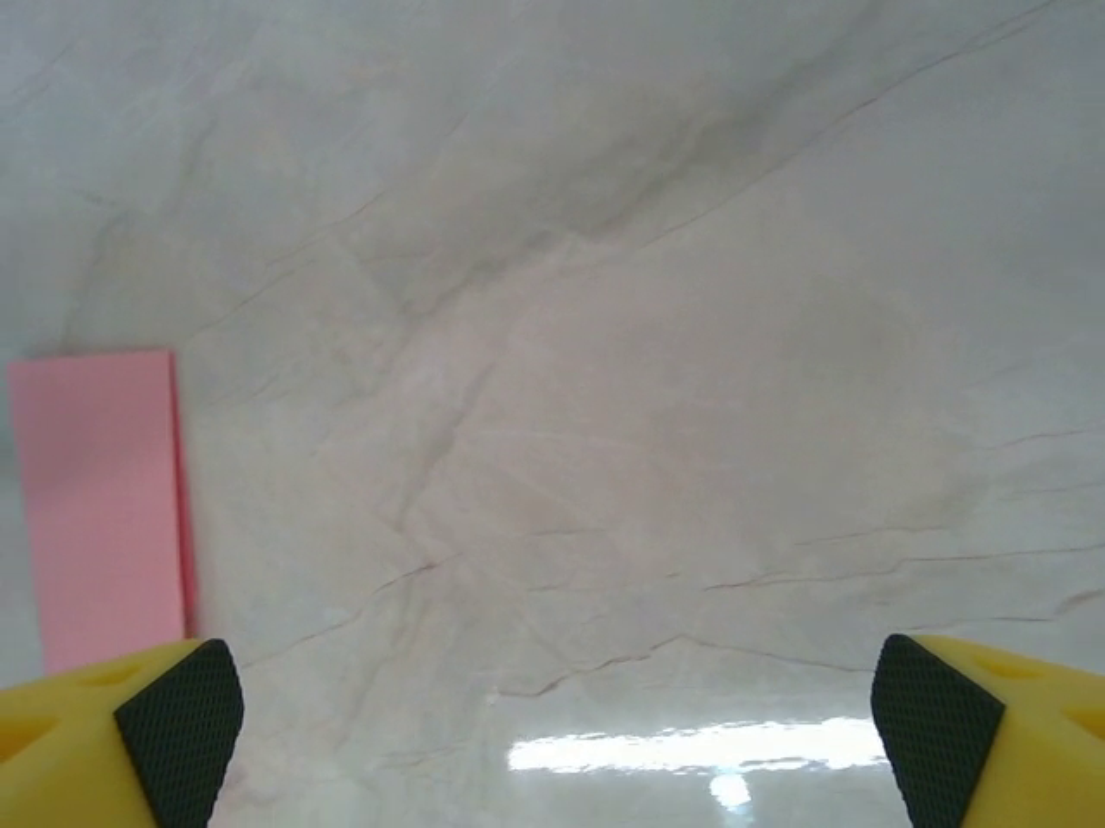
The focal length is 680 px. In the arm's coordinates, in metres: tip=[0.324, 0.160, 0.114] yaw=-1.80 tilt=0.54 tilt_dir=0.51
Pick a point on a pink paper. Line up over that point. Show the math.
Pink paper: pixel (94, 418)
Going straight down, the gripper lands at: (694, 518)
Offset right in the image ≈ -0.247 m
Offset up in the image ≈ 0.025 m
Image right, in the arm's axes = (cos(yaw), sin(yaw)) = (cos(-1.80), sin(-1.80)) = (-0.227, -0.974)
Image up, in the arm's axes = (-sin(yaw), cos(yaw)) = (0.974, -0.227)
Move = offset right × image right + offset up × image up = -0.247 × (-0.227, -0.974) + 0.025 × (0.974, -0.227) = (0.080, 0.235) m
New position = tip + move = (0.324, 0.160) + (0.080, 0.235) = (0.404, 0.395) m
Distance to move = √(0.080² + 0.235²) = 0.248 m
Lined up to begin with (within 0.02 m)? 0.248 ≥ 0.02, so no
